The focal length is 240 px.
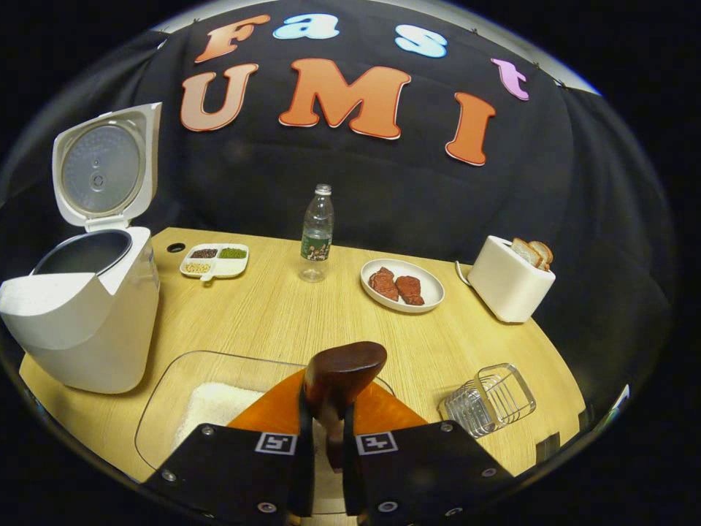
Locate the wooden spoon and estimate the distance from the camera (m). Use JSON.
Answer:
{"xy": [342, 369], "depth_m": 0.081}

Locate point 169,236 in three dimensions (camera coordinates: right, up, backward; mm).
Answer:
(-615, 110, -624)

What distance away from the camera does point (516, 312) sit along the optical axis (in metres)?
0.438

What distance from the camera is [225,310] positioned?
381 millimetres

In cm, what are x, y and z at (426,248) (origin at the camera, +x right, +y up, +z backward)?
(27.7, 5.9, -81.5)

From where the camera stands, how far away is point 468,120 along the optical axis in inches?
22.22

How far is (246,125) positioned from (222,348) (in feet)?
2.261

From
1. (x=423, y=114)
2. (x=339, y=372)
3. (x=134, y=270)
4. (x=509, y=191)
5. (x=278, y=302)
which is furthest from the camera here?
(x=509, y=191)

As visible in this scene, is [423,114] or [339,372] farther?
[423,114]

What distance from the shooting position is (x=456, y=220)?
757mm

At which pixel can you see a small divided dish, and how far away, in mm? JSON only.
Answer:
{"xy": [214, 261], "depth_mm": 502}

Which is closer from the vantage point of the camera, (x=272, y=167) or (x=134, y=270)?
(x=134, y=270)

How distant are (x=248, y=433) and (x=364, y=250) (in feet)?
2.289

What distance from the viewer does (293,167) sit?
2.119ft

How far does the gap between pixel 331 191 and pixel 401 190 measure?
21.9 centimetres

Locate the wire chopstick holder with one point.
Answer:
(488, 399)

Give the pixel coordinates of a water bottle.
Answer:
(316, 232)

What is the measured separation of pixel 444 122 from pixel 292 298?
73.5cm

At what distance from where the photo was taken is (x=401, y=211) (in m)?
0.738

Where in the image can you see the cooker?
[81,329]

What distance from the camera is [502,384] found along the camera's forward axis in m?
0.271

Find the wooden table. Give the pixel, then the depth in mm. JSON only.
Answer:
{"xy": [293, 321], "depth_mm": 391}

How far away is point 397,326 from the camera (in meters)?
0.425
